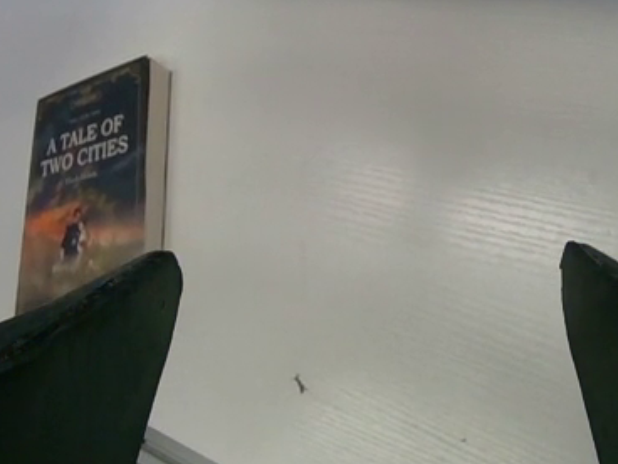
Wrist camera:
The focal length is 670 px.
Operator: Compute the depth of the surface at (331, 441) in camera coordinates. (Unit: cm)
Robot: 41.9 cm
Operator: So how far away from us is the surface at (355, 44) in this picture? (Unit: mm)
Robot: 455 mm
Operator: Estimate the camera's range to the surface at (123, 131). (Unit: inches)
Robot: 21.2 in
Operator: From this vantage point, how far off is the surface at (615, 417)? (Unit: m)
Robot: 0.111 m
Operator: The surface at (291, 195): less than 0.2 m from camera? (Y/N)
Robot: N
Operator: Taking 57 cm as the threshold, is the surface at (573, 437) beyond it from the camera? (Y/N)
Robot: N
